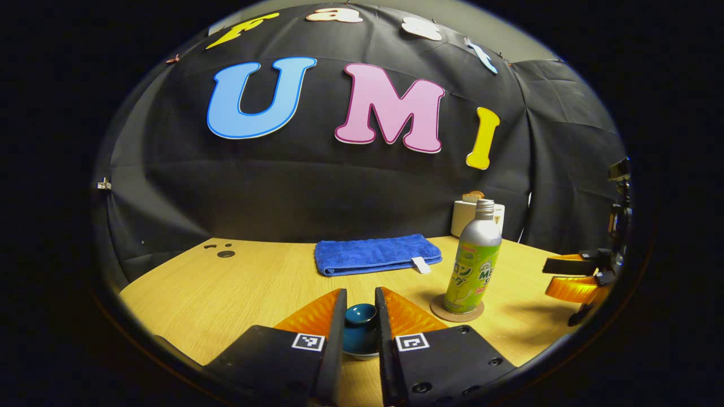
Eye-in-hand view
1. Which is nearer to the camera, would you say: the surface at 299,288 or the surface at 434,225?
the surface at 299,288
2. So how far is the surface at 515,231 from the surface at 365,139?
around 95.2 cm
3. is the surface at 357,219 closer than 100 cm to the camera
yes
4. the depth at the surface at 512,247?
around 50.0 cm
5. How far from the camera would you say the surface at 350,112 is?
around 48.4 cm
